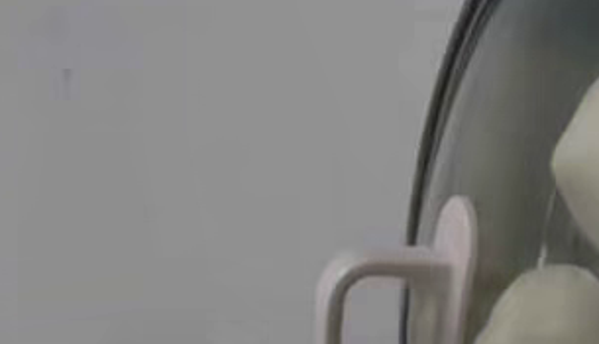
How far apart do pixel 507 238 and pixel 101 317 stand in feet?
1.070

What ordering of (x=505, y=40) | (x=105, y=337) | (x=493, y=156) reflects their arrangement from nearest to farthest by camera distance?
1. (x=505, y=40)
2. (x=493, y=156)
3. (x=105, y=337)

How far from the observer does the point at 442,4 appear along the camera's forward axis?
535 millimetres

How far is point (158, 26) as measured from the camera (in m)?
0.520

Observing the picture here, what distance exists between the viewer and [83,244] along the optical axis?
0.503 meters

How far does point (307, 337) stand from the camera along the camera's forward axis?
1.673 feet

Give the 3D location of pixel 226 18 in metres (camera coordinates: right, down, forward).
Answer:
(-0.058, -0.119, 0.525)

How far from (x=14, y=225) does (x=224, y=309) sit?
17.9cm

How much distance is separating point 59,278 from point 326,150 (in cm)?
23.6

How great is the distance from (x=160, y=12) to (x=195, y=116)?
85mm

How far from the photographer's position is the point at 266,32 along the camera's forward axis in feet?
1.732

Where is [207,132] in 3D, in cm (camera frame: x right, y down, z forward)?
(-7.4, -3.0, 51.8)

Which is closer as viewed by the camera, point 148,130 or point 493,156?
point 493,156

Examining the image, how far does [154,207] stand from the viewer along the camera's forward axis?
509 mm

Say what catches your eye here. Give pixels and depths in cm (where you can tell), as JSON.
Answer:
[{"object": "cream bar handle", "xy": [332, 337]}, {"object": "cover", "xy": [505, 175], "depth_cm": 31.2}]

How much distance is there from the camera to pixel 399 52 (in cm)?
53.3

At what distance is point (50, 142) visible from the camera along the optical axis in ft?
1.664

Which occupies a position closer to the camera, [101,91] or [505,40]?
[505,40]
